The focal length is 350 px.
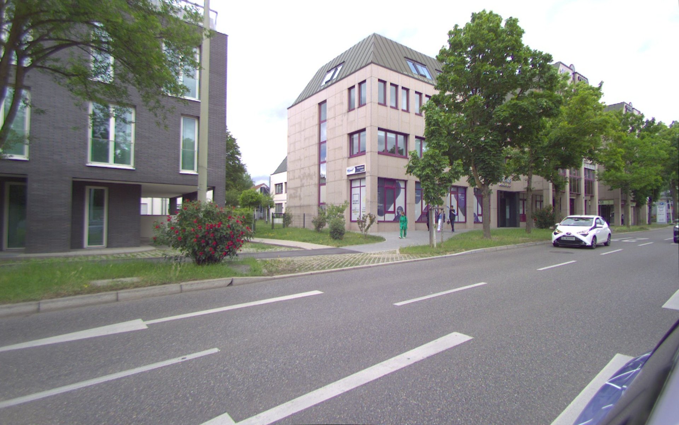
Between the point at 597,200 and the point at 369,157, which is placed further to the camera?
the point at 597,200

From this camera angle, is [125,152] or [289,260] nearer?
[289,260]

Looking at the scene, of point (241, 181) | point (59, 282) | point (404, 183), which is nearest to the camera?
point (59, 282)

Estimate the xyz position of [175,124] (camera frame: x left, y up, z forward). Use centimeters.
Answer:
(746, 377, 1641)

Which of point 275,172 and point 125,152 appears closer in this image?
point 125,152

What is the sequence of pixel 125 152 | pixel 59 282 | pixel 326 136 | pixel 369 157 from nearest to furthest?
pixel 59 282, pixel 125 152, pixel 369 157, pixel 326 136

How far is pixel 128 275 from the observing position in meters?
7.31

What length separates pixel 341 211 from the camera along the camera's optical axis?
835 inches

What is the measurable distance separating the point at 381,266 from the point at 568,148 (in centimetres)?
2323

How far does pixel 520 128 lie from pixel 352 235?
34.0ft

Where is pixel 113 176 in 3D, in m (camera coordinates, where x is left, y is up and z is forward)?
(9.41, 1.32, 14.92)

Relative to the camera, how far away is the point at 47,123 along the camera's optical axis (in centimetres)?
1371

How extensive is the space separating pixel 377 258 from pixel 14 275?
878 centimetres

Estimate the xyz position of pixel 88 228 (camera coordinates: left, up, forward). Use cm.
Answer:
(1105, -88, 1577)

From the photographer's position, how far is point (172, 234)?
8.54 metres

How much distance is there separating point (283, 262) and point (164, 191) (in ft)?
47.9

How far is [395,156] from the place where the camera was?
24.9m

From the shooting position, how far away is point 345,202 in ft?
71.8

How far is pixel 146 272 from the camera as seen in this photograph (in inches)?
277

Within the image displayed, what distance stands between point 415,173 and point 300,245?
607 cm

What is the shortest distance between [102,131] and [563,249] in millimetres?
23344

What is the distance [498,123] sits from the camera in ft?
66.5

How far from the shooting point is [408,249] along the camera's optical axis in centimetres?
1407
